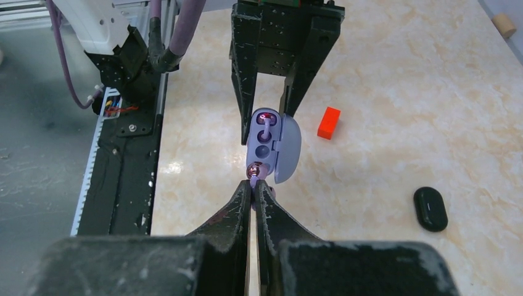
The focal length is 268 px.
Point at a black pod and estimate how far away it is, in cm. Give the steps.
Position in the image: (430, 209)
Endpoints: (424, 187), (436, 232)
Span in the image = √((436 − 424)² + (232 − 187)²) = 47 px
True span ≈ 6.5 cm
Depth = focal length × true span / span in the image = 268 × 6.5 / 47 = 37.1 cm
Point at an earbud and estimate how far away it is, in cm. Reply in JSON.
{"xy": [253, 171], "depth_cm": 15.5}
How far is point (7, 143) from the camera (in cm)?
51.8
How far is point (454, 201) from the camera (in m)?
0.408
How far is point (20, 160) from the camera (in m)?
0.498
